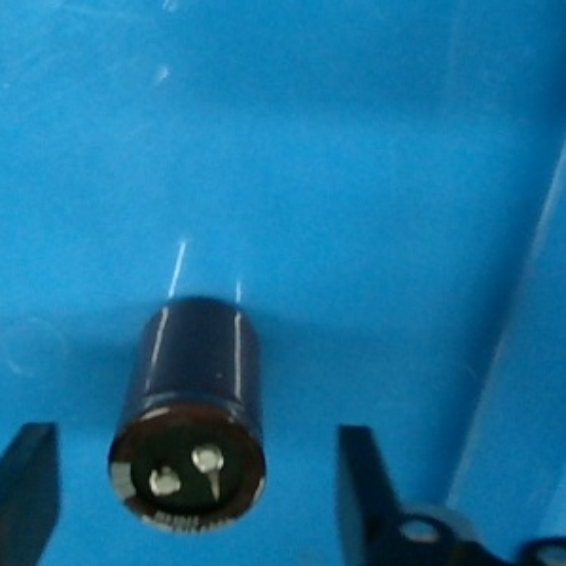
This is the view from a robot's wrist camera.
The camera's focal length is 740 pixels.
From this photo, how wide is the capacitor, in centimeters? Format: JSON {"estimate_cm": 2.7}
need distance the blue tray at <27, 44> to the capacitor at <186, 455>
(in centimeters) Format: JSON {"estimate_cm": 9.2}
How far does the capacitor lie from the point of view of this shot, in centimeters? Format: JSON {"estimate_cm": 13.6}
